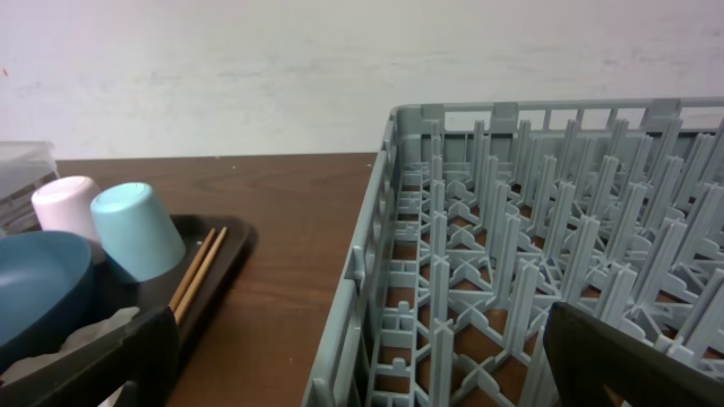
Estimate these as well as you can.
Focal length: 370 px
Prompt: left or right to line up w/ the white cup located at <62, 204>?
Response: Easy: left.

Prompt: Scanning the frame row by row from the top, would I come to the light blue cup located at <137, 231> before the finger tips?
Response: Yes.

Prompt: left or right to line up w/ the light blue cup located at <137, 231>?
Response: Easy: left.

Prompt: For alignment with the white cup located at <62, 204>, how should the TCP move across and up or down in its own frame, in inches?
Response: You'd move 11.7in left and 3.2in down.

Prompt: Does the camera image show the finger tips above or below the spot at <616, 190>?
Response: The finger tips appear below the spot at <616, 190> in the camera image.

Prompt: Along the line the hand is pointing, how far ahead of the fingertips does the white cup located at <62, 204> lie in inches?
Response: 10.1in in the pointing direction.

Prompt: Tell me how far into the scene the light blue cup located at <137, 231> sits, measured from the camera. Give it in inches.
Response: Its depth is about 13.8in.

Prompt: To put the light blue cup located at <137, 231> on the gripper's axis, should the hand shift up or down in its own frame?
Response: Move the gripper down.

